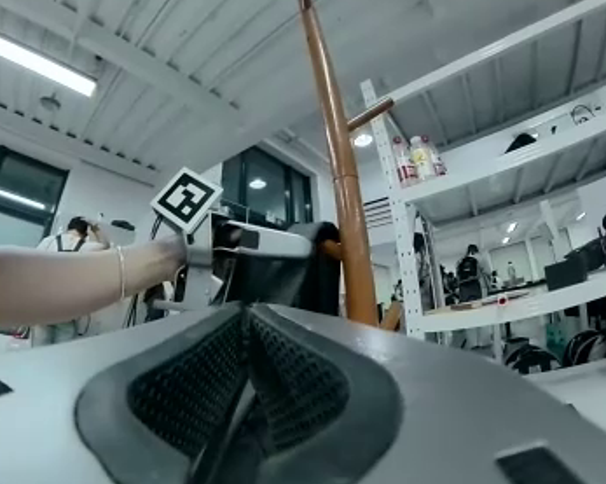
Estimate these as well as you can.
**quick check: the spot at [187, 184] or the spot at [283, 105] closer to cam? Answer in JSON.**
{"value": "spot at [187, 184]"}

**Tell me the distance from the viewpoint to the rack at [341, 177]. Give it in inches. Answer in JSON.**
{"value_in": 12.5}

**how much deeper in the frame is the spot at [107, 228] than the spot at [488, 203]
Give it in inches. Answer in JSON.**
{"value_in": 58.4}

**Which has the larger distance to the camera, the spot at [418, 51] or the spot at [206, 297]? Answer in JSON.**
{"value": "spot at [418, 51]"}

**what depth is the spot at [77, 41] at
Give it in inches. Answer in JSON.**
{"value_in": 41.2}

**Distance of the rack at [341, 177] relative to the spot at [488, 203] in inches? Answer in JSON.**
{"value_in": 43.0}

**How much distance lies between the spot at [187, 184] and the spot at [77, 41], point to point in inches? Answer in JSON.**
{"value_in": 81.1}

